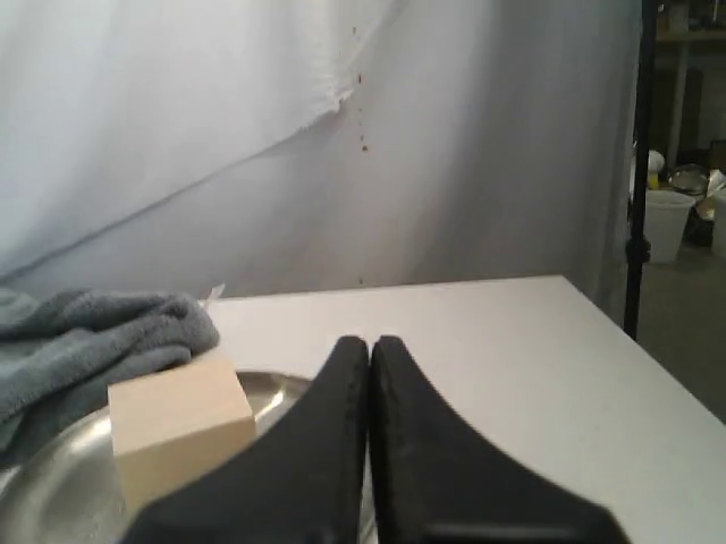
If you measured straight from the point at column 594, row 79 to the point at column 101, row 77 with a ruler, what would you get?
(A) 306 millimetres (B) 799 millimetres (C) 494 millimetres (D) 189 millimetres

B

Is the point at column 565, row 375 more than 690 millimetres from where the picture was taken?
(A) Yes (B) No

B

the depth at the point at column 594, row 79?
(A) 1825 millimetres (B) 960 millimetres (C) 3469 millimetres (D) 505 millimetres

B

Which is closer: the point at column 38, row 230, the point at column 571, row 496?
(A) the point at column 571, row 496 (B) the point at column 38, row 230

A

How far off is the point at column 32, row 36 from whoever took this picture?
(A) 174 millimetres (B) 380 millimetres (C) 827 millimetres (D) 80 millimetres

C

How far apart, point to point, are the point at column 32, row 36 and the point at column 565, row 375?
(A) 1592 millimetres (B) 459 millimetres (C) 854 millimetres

C

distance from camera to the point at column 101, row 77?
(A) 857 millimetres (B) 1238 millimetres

A

